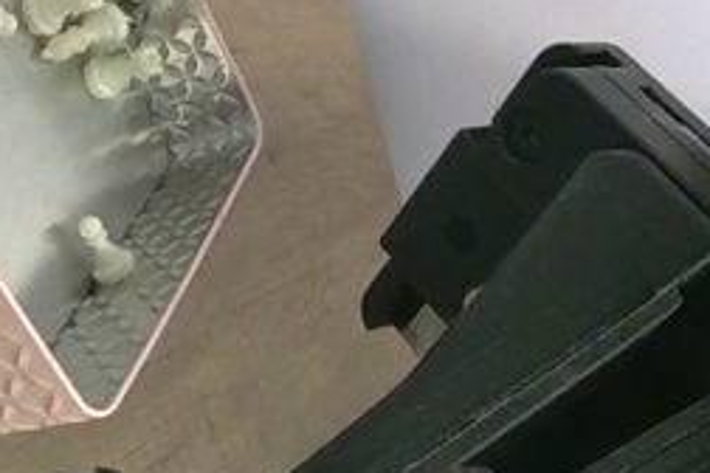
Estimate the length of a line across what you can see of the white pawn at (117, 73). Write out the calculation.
Real size: about 3.0 cm
Edge pixels: (86, 79), (161, 66)
Size in the image = sqrt((161 - 86)^2 + (79 - 66)^2) = 76 px
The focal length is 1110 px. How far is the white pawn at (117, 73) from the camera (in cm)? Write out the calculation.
Distance from the camera = focal length * real size / size in the image = 1110 * 3.0 / 76 = 43.8 cm
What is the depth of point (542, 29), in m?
0.71
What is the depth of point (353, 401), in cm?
56.8
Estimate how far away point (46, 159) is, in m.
0.39
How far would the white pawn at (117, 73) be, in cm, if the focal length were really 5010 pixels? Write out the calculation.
Distance from the camera = focal length * real size / size in the image = 5010 * 3.0 / 76 = 197.8 cm
